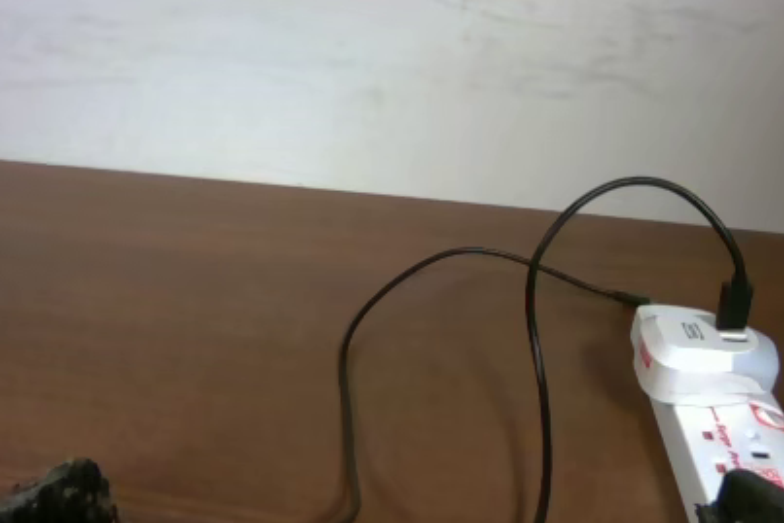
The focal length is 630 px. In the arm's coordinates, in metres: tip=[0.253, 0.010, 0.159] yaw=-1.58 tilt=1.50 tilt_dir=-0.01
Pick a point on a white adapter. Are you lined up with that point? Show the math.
White adapter: at (707, 372)
Where the gripper would land if it went straight down: below the image
Gap right in the image ≈ 0.159 m
Gap up in the image ≈ 0.199 m
Image right, in the arm's axes = (cos(yaw), sin(yaw)) = (cos(-1.58), sin(-1.58)) = (-0.009, -1.000)
Image up, in the arm's axes = (-sin(yaw), cos(yaw)) = (1.000, -0.009)
Move = gap right × image right + gap up × image up = 0.159 × (-0.009, -1.000) + 0.199 × (1.000, -0.009) = (0.198, -0.161) m
New position = tip + move = (0.253, 0.010) + (0.198, -0.161) = (0.451, -0.151) m
Distance to move = √(0.198² + (-0.161)²) = 0.255 m
Lined up (within 0.02 m)? 0.255 ≥ 0.02, so no
